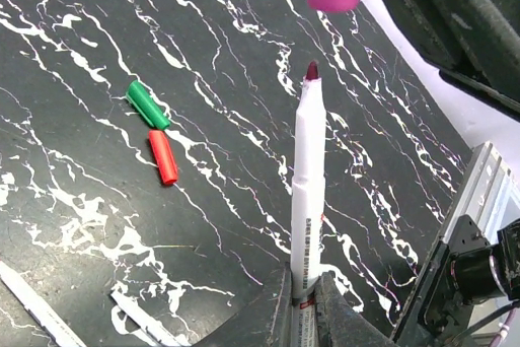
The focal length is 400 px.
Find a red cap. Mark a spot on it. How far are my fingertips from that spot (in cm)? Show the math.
Where the fingertips would meet: pixel (303, 281), depth ≈ 14.9 cm
Red cap: pixel (163, 152), depth ≈ 30.7 cm
Forward = object depth - fingertip depth = 30.7 - 14.9 = 15.8 cm
Right of the fingertips ≈ -11.0 cm
Down from the fingertips ≈ -7.9 cm
Total distance = √(forward² + right² + down²) = √(15.8² + (-11.0)² + (-7.9)²) = 20.8 cm
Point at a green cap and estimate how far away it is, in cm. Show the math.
Location: (138, 96)
Edges: (130, 86), (165, 128)
Apparent size = √((165 - 130)² + (128 - 86)²) = 55 px
Real size ≈ 4.1 cm
Depth = focal length × real size / apparent size = 400 × 4.1 / 55 = 29.8 cm
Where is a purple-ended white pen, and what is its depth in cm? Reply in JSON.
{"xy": [307, 210], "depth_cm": 11.8}
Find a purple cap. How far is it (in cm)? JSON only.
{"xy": [320, 2], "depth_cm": 8.0}
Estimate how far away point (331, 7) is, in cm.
8.1
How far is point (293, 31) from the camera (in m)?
0.459
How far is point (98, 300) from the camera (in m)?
0.260
